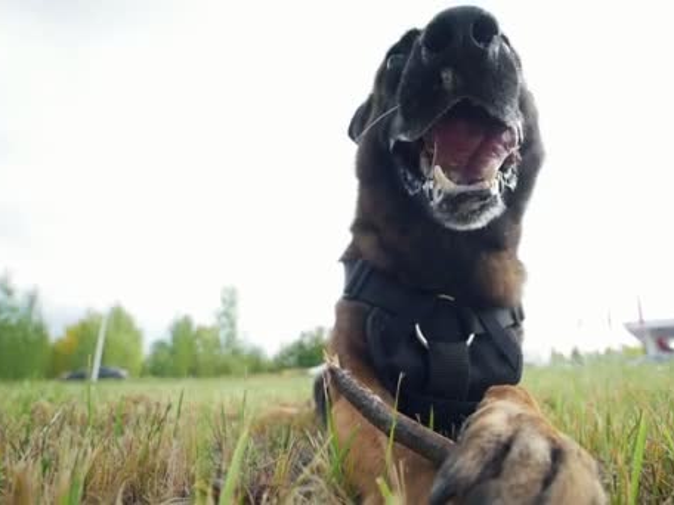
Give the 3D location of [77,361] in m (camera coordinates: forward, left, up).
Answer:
(52.07, 26.62, -11.19)

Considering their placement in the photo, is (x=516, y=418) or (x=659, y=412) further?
(x=659, y=412)

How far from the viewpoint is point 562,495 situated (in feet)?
3.12

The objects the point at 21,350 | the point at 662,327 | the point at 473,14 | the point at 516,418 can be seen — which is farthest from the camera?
the point at 662,327

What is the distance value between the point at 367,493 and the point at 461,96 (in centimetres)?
158

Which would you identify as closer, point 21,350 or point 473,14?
point 473,14

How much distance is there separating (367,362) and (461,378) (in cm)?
41

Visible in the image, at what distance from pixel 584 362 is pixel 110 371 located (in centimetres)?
3514

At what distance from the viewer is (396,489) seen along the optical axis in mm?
973

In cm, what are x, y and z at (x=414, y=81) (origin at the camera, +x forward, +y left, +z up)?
(220, -35, 77)

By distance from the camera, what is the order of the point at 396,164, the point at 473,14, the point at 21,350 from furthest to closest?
the point at 21,350
the point at 396,164
the point at 473,14

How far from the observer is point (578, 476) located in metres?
0.99

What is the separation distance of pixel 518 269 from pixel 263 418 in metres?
1.84

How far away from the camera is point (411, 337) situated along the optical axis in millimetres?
2093

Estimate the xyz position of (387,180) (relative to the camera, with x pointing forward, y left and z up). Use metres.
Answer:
(2.63, -0.28, 0.39)

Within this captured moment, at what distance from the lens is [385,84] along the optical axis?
2790 mm

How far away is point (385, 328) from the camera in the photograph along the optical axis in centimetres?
211

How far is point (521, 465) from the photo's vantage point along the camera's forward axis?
1016 mm

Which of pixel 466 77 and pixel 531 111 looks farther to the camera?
pixel 531 111

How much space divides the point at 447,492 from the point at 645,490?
0.66m

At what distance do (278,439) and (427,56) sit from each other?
6.00 ft

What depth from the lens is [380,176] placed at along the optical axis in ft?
8.76

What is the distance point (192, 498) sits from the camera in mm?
1179
